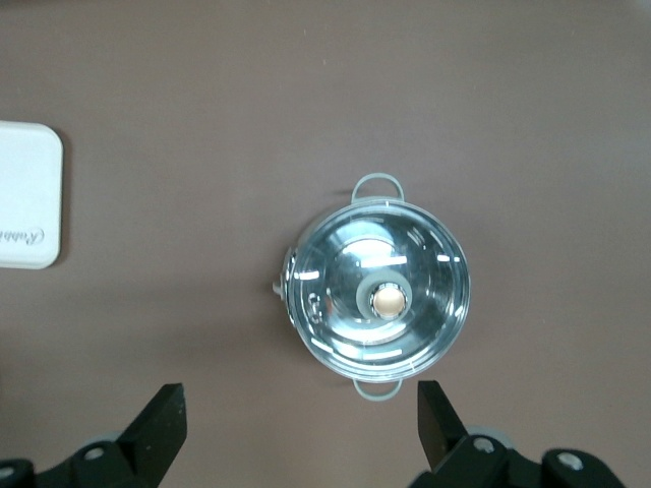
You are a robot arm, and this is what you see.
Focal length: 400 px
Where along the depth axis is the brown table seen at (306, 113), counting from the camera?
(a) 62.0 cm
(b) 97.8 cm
a
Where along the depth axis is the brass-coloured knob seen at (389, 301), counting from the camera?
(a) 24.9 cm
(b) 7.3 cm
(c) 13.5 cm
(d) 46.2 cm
d
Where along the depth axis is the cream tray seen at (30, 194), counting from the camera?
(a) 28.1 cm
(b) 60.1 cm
b
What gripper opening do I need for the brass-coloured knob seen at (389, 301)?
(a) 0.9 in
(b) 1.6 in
b
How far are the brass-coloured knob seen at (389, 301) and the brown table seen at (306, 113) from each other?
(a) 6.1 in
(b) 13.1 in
b
